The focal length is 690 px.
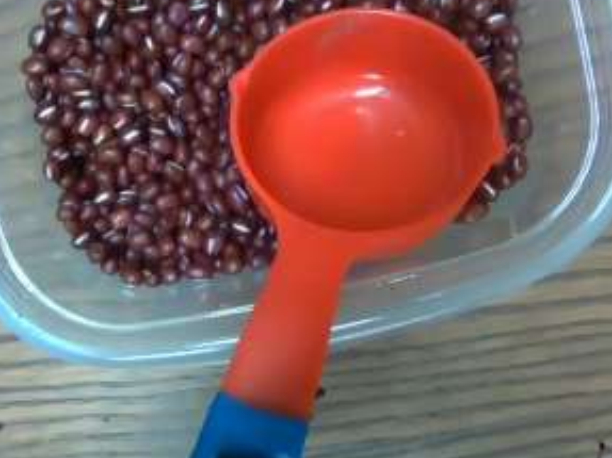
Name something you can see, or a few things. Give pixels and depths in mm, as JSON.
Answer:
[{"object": "orange scoop", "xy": [361, 128], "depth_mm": 188}]

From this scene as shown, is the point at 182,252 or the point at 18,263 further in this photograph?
the point at 182,252

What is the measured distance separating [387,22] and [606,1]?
51 mm

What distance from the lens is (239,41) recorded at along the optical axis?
19.1 centimetres

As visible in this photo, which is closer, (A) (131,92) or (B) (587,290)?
(A) (131,92)

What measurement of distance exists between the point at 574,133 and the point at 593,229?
0.96 inches

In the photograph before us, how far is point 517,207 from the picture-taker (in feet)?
0.703

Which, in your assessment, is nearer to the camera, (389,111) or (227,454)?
(227,454)

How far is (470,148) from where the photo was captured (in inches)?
6.89

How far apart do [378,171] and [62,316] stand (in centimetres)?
8.8

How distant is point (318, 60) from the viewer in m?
0.184

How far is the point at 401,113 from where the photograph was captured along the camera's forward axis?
0.188 metres

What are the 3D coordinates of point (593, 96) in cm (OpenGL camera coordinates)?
(6.3, 2.9, -15.9)

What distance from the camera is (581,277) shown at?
22.8 cm

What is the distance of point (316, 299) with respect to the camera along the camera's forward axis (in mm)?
153

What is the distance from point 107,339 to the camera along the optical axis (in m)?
0.161

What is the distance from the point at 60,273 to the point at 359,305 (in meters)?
0.116

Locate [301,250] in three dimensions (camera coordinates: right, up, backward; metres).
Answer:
(-0.001, -0.005, -0.156)
